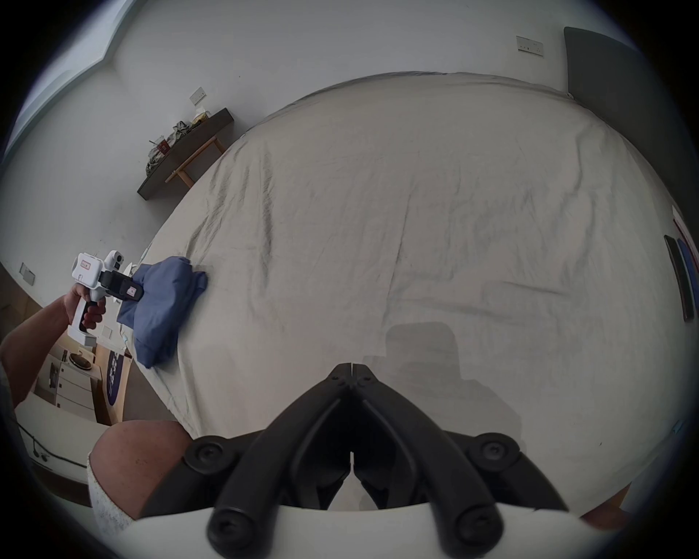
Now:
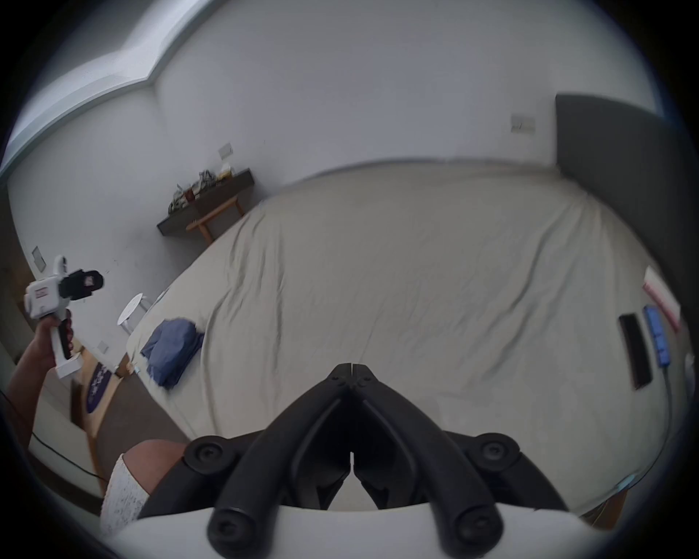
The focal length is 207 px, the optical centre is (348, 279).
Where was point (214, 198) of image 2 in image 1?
[190, 143]
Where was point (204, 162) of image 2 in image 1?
[177, 114]
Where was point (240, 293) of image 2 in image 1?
[220, 212]
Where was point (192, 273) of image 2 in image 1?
[172, 218]
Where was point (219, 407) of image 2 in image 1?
[195, 359]
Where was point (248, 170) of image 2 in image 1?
[225, 110]
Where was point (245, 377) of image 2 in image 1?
[225, 307]
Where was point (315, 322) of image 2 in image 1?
[318, 213]
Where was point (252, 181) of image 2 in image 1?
[231, 119]
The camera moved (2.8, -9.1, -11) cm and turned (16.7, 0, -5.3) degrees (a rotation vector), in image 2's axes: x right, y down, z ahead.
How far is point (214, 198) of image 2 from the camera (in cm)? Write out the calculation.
Same point in image 1: (190, 143)
Lens distortion: too large to triangulate
Depth by eye ≈ 119.4 cm
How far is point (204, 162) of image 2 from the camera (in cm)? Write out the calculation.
Same point in image 1: (177, 114)
Lens distortion: too large to triangulate
Depth by eye ≈ 146.7 cm
